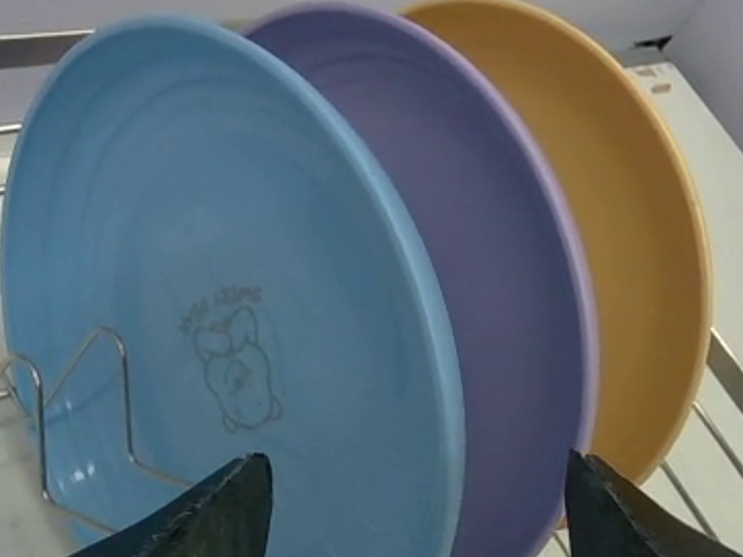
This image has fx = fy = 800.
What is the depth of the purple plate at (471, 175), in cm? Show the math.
True span ≈ 15.2 cm
Edges: (372, 11), (545, 541)
Span in the image = √((545 − 372)² + (541 − 11)²) = 558 px
Depth = focal length × true span / span in the image = 800 × 15.2 / 558 = 21.8 cm
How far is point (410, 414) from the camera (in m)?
0.19
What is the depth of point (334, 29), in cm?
22.8
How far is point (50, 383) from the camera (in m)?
0.27
